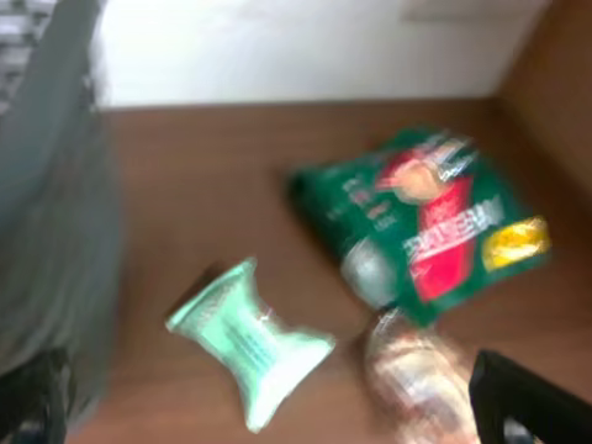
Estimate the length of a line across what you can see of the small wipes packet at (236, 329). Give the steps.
True span ~ 11.7 cm
Opposite edges: (200, 293), (294, 387)
Apparent span = sqrt((294 - 200)**2 + (387 - 293)**2) = 133 px
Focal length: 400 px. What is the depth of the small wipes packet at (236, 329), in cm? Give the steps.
Depth = focal length * true span / apparent span = 400 * 11.7 / 133 = 35.2 cm
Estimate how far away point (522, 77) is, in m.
0.655
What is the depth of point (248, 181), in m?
0.508
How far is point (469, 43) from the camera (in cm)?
61.2
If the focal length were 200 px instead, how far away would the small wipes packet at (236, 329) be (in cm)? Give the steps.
Depth = focal length * true span / apparent span = 200 * 11.7 / 133 = 17.6 cm
